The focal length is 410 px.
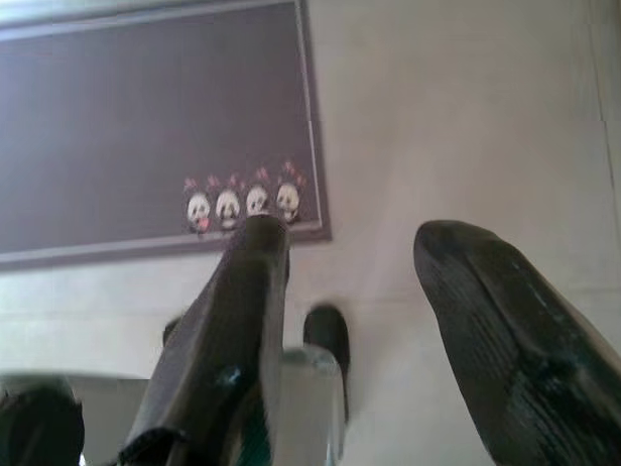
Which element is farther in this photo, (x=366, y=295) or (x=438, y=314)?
(x=366, y=295)

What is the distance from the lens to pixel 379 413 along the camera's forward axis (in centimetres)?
61.7

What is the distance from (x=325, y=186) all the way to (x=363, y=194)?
6.3 centimetres

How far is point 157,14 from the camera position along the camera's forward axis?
2.264 feet

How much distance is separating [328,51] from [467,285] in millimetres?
672

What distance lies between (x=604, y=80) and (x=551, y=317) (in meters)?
0.768

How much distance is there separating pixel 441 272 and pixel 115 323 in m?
0.694

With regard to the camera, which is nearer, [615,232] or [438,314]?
[438,314]

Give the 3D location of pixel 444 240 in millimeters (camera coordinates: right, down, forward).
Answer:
(28, 2, 83)

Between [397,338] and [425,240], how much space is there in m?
0.568

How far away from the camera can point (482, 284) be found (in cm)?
6.8

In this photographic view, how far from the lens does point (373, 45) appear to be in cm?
66.5

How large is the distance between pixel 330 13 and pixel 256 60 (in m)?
0.146

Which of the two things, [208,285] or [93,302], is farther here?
[93,302]

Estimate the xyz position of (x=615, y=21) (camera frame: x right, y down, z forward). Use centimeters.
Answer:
(49.2, -34.0, 64.9)

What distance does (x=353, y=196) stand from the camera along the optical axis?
648 millimetres

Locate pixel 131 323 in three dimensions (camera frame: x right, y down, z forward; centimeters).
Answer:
(-29.3, 14.8, 66.3)

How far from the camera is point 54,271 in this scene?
0.680 metres

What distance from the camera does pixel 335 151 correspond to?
65.6 centimetres

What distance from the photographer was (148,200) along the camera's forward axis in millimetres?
675

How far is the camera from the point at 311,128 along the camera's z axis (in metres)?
0.661
